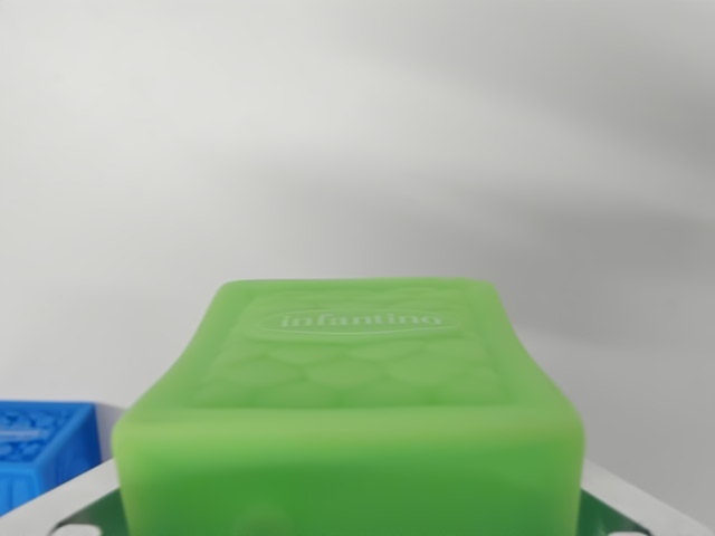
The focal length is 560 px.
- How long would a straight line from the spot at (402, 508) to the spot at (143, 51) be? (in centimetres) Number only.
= 22.3
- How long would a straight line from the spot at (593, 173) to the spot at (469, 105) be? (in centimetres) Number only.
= 6.2
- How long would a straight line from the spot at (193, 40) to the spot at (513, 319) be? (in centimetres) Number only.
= 18.5
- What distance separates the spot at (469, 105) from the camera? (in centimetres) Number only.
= 23.9
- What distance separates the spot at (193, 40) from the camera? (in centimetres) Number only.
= 23.2
